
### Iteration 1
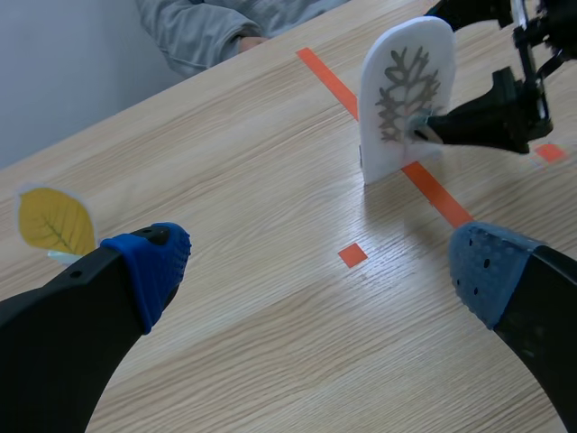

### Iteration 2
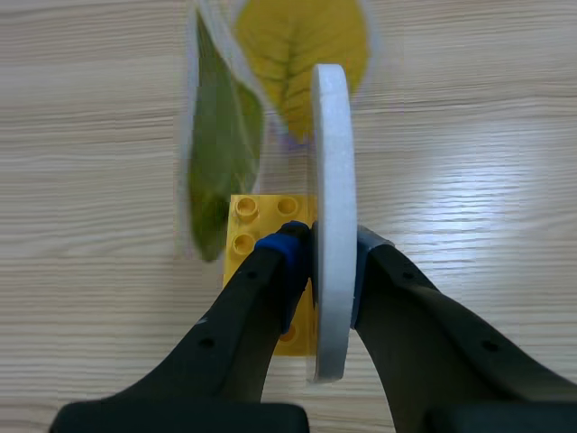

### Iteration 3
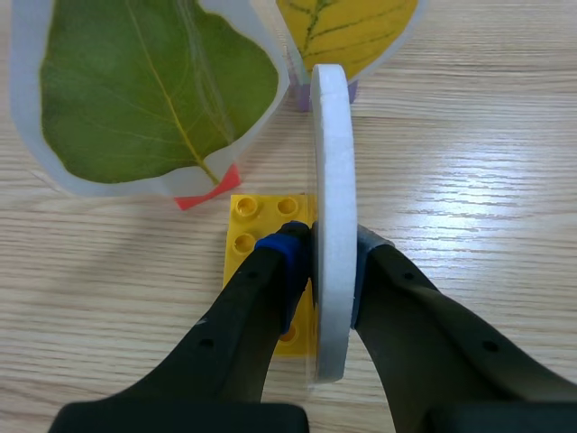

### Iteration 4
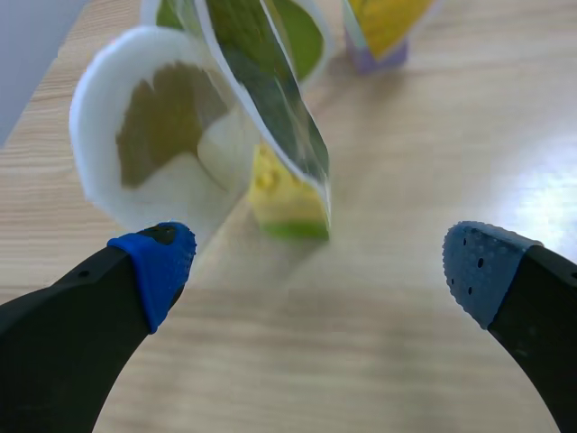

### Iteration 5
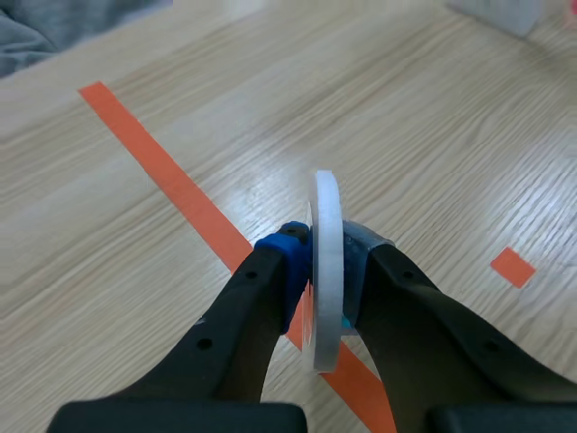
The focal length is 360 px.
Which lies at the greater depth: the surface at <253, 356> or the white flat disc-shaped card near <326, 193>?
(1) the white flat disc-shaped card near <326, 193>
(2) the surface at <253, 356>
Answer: (1) the white flat disc-shaped card near <326, 193>
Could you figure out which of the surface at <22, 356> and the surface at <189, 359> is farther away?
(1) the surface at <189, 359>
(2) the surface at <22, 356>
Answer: (2) the surface at <22, 356>
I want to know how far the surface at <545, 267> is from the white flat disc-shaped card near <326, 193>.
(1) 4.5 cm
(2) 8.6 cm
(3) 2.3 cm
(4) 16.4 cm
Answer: (4) 16.4 cm
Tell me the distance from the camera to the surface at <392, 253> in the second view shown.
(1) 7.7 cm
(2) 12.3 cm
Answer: (2) 12.3 cm
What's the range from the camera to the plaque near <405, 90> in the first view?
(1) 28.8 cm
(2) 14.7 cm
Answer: (1) 28.8 cm
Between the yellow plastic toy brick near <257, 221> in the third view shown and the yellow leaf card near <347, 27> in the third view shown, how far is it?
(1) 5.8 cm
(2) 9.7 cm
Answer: (2) 9.7 cm
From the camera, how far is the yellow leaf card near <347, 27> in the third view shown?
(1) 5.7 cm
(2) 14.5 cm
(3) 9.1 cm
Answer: (2) 14.5 cm
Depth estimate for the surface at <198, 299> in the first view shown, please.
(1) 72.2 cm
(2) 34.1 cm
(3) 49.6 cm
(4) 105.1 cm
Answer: (2) 34.1 cm
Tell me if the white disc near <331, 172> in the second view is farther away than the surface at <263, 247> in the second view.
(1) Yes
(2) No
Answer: (2) No
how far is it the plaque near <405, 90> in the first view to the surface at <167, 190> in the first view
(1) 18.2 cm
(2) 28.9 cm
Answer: (2) 28.9 cm
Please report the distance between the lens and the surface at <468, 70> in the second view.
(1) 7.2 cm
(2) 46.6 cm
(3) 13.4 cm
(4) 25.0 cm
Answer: (4) 25.0 cm
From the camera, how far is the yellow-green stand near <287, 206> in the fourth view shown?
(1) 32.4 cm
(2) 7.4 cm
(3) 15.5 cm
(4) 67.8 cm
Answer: (3) 15.5 cm
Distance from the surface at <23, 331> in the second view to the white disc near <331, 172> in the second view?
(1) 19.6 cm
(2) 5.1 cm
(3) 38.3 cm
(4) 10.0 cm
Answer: (1) 19.6 cm
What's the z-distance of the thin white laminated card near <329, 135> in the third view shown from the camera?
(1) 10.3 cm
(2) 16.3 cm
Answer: (1) 10.3 cm
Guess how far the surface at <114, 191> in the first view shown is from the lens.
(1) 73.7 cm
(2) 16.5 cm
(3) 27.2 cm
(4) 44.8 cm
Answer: (4) 44.8 cm
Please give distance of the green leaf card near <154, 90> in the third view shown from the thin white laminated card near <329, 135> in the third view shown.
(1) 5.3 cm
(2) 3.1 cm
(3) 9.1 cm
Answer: (1) 5.3 cm
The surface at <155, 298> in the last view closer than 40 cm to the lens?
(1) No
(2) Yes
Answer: (2) Yes
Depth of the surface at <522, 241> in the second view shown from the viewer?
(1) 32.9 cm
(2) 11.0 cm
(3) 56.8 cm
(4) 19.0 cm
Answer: (4) 19.0 cm
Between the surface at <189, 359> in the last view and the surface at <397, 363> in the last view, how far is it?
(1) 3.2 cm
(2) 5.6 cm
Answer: (2) 5.6 cm
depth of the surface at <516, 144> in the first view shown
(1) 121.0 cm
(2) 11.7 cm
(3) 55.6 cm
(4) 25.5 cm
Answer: (4) 25.5 cm
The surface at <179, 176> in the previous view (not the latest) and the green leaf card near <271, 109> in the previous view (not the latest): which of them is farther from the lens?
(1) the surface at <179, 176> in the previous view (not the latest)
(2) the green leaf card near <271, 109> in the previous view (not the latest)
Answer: (1) the surface at <179, 176> in the previous view (not the latest)
